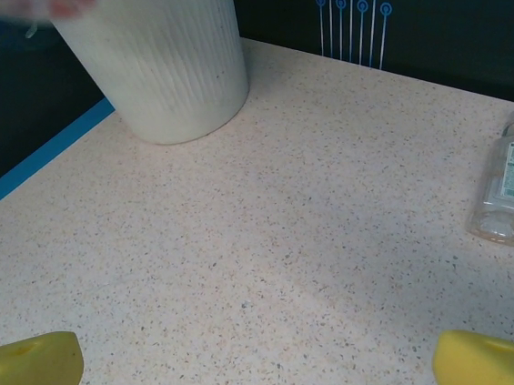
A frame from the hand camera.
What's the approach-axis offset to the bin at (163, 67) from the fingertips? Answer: 41.7cm.
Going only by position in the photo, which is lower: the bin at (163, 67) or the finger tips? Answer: The finger tips.
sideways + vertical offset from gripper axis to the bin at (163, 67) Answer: Left by 11.4cm / up by 4.3cm.
